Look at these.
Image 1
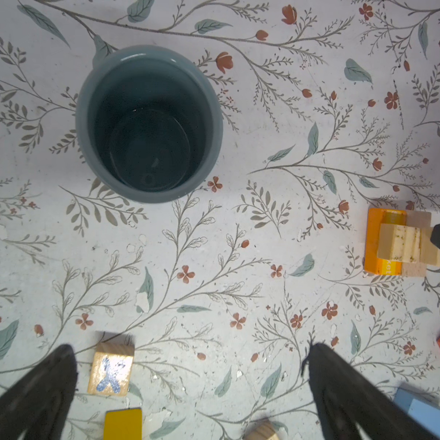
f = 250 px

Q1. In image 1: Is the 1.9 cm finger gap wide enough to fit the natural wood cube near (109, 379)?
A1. no

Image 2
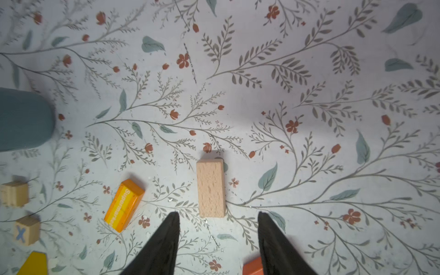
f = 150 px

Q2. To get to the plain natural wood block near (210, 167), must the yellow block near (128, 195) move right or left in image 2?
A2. right

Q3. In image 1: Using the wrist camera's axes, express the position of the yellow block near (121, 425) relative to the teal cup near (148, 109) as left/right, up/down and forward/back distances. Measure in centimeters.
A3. left: 2.3, down: 23.5, forward: 0.8

